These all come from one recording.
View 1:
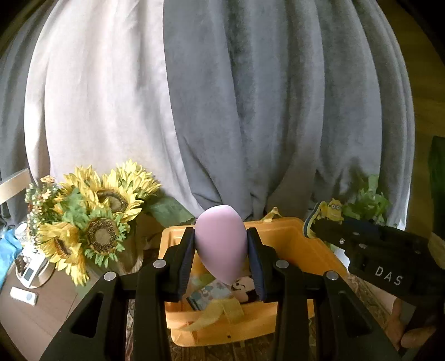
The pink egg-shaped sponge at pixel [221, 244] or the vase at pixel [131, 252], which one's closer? The pink egg-shaped sponge.
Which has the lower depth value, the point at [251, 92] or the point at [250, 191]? The point at [251, 92].
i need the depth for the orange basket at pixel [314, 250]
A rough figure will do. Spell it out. Twenty-seven centimetres.
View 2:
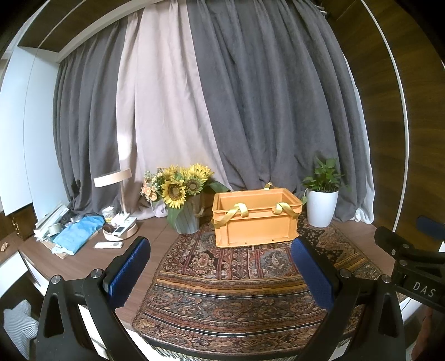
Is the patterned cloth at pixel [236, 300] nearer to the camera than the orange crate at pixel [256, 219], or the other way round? The patterned cloth.
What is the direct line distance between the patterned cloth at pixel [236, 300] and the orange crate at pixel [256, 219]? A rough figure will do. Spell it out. Twenty-six centimetres.
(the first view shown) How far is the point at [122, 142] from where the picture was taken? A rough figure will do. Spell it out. Thirty-two centimetres.
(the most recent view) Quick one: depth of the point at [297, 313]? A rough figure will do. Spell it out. Twenty-seven centimetres.
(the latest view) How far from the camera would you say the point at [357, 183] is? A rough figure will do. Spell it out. Fifty-four centimetres.
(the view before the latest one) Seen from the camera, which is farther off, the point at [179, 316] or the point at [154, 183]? The point at [154, 183].
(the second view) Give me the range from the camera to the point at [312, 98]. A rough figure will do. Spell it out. Fifty-five centimetres.
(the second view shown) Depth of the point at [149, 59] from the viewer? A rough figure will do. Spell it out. Fifty-nine centimetres.
